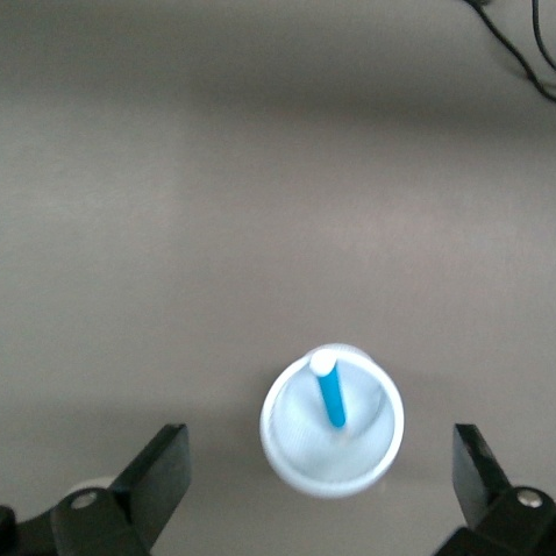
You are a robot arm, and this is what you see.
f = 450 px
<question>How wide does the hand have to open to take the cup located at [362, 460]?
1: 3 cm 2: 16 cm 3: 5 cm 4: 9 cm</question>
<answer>4: 9 cm</answer>
